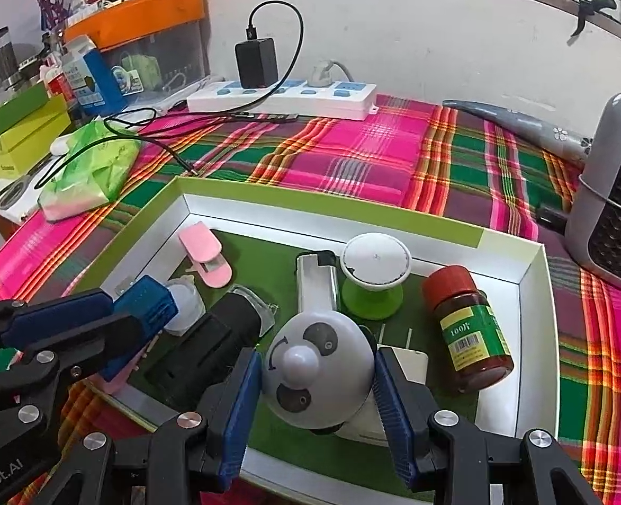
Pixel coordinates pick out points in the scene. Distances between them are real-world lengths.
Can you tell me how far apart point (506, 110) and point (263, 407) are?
40.8cm

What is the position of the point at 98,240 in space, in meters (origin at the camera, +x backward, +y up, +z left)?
(-0.237, 0.014, 0.182)

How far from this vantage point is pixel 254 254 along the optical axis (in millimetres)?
203

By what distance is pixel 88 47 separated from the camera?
0.408 meters

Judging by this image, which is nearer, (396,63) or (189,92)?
(396,63)

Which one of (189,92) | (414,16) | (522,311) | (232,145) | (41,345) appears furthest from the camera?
(189,92)

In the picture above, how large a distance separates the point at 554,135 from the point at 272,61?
362mm

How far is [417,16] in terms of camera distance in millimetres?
410

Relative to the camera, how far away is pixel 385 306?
6.34 inches

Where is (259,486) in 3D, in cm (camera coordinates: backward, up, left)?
(-8.4, -7.5, 1.7)

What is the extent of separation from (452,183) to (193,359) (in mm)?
219

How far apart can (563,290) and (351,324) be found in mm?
162

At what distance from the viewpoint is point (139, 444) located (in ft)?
0.220

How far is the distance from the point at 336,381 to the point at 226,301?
7.1cm

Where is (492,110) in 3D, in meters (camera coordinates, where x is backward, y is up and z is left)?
(-0.337, 0.184, -0.228)

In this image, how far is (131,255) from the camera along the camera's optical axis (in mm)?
190

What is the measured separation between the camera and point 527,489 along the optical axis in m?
0.047

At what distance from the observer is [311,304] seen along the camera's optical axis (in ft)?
0.531

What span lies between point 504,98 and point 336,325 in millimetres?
539

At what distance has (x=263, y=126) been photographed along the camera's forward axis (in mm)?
351

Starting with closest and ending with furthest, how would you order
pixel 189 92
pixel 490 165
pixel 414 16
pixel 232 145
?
pixel 490 165
pixel 232 145
pixel 414 16
pixel 189 92

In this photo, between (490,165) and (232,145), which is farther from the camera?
(232,145)

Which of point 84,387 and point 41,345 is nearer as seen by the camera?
point 41,345
